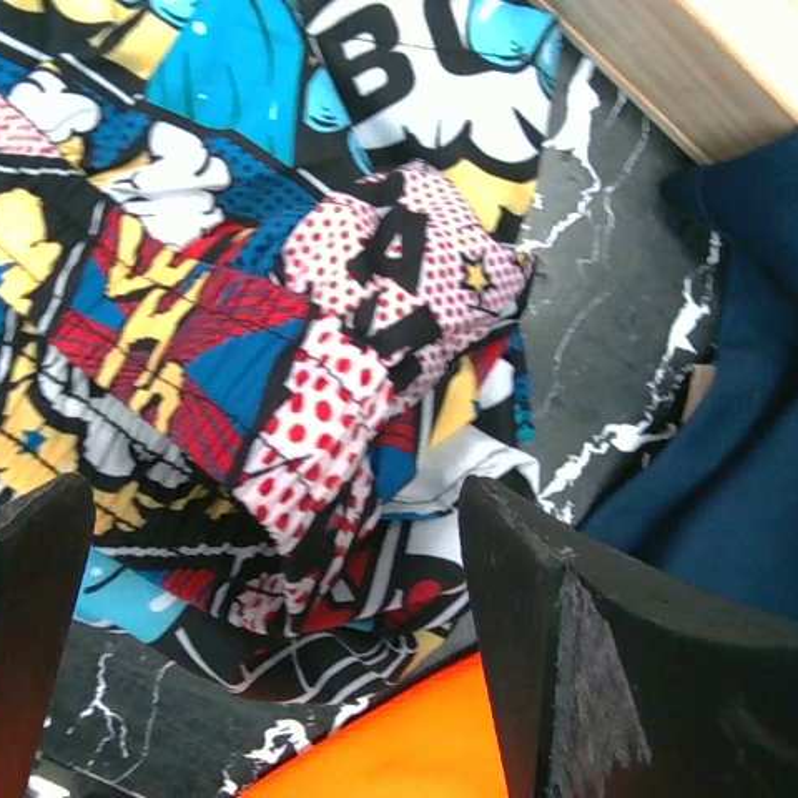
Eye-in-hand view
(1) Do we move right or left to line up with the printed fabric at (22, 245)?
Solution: Left.
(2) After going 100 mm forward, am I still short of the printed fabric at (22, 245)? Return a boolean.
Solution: False
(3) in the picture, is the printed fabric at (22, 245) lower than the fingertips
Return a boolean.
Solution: False.
